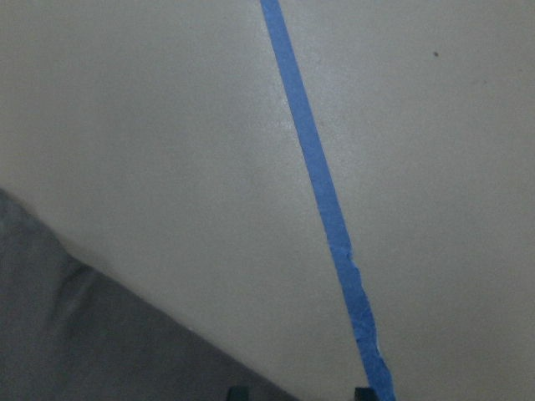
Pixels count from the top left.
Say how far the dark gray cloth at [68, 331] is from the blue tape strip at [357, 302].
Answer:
approx. 5.3in
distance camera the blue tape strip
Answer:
approx. 6.8in
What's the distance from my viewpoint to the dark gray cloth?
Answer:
approx. 7.1in
